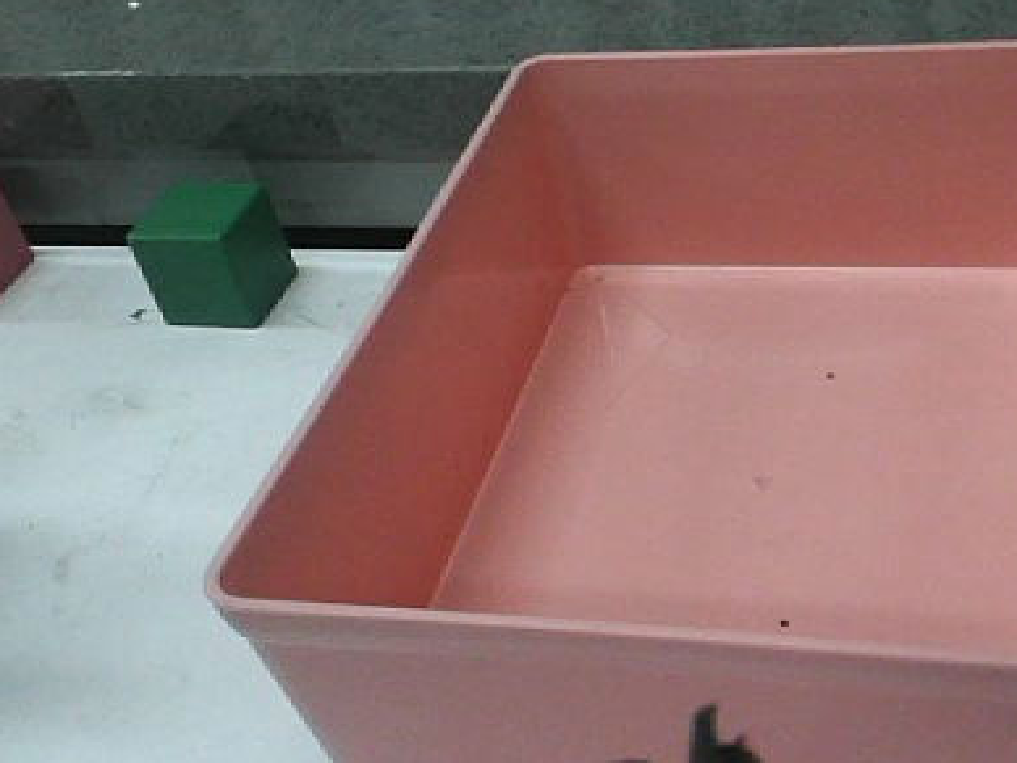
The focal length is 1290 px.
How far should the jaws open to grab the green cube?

6.3 centimeters.

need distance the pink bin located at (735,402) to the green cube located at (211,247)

24.9 centimeters.

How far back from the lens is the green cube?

58.1 centimeters.

